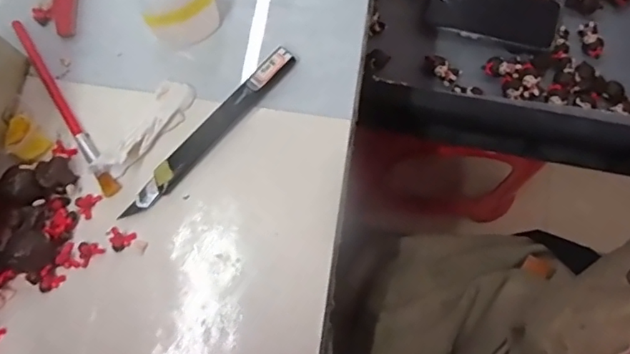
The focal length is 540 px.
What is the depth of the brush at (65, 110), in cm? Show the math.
Edges: (12, 24), (115, 194)
Actual size across the view: about 13.1 cm
Apparent size = sqrt((115 - 12)^2 + (194 - 24)^2) = 199 px
Depth = focal length * actual size / apparent size = 540 * 13.1 / 199 = 35.5 cm
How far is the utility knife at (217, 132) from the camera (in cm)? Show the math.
Edges: (290, 51), (125, 216)
Actual size across the view: about 15.0 cm
Apparent size = sqrt((290 - 125)^2 + (216 - 51)^2) = 233 px
Depth = focal length * actual size / apparent size = 540 * 15.0 / 233 = 34.8 cm
